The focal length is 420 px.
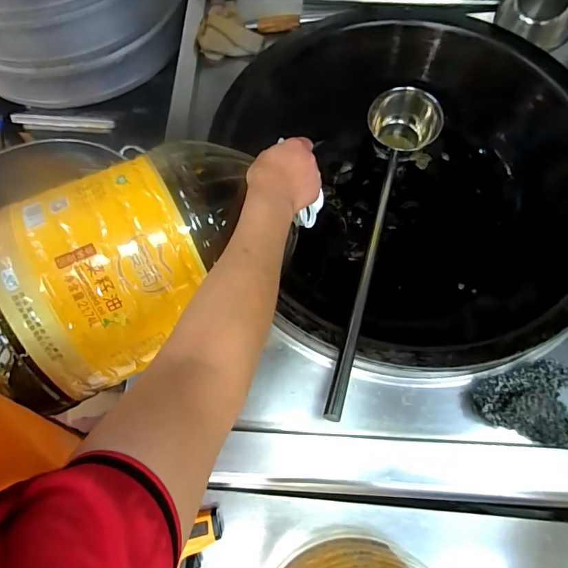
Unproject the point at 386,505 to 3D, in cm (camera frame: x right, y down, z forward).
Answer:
(15.0, 32.8, 61.4)

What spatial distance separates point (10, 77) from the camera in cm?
83.2

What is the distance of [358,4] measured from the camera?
908mm

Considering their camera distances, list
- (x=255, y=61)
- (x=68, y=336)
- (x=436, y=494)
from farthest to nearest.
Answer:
(x=255, y=61) > (x=436, y=494) > (x=68, y=336)

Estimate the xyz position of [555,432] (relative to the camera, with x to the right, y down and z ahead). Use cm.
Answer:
(40.9, 22.5, 63.5)

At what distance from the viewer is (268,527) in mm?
611

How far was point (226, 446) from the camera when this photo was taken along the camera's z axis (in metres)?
0.614

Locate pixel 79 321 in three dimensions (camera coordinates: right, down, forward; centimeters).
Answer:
(-22.2, 4.1, 44.4)

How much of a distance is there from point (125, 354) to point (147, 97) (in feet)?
2.296

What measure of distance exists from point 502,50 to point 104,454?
38.65 inches

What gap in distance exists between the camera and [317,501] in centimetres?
62.4

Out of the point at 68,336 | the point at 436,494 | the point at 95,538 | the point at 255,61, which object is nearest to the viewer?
the point at 95,538

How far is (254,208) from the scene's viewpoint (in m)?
0.443

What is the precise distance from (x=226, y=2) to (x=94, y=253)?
79.1 centimetres

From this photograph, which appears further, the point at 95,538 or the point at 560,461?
the point at 560,461

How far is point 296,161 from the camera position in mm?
508

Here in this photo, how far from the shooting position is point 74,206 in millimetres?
462

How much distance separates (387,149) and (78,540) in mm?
907

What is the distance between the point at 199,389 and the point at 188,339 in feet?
0.151

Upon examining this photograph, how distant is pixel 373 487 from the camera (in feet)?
1.972

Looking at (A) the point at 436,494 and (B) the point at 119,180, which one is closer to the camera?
(B) the point at 119,180

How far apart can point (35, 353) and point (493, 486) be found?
627mm

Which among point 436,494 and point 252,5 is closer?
point 436,494
